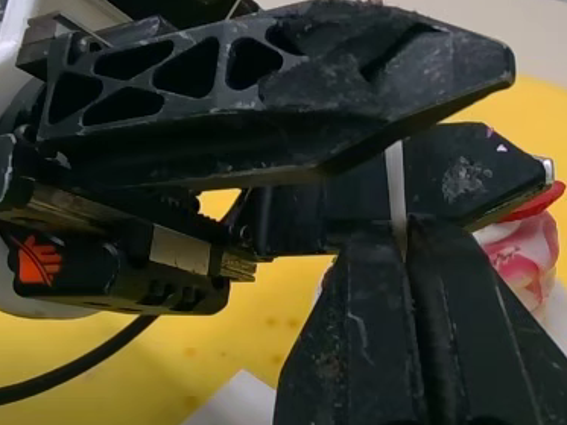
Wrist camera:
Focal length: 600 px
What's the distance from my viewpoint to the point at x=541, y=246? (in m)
0.222 meters.
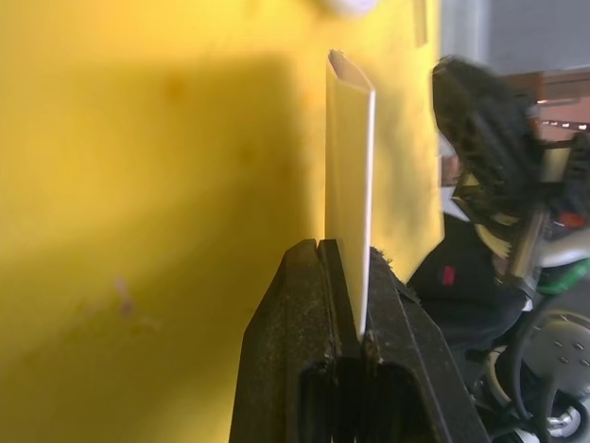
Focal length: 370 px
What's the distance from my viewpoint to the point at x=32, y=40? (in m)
0.061 meters.
